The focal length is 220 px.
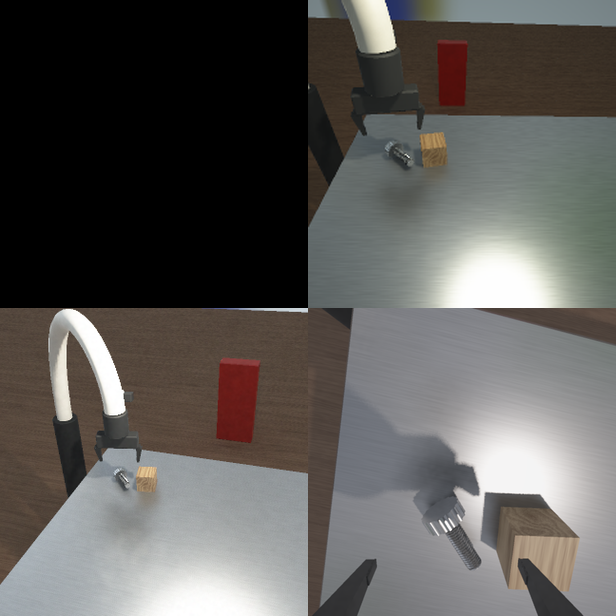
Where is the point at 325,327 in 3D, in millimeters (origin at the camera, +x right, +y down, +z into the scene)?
(-472, -464, 746)

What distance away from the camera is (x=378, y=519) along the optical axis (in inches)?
8.69

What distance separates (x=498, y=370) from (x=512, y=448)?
69 mm

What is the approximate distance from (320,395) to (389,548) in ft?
2.625

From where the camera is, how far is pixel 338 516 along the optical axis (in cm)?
21.8

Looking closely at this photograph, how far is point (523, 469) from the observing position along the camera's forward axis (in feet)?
0.707

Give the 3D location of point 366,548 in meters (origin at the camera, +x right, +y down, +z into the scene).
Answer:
(-0.099, 0.091, 0.228)

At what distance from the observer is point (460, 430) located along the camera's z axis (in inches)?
8.00

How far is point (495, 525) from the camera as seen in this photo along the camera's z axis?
0.751 feet

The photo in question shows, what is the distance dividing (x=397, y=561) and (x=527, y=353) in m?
0.235

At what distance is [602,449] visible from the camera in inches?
8.45

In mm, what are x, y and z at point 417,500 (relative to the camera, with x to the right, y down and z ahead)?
(-44, 39, 218)

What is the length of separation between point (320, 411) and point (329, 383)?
11.1 centimetres

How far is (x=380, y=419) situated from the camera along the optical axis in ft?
0.645

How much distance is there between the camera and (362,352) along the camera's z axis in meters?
0.183

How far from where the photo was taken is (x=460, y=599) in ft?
0.818
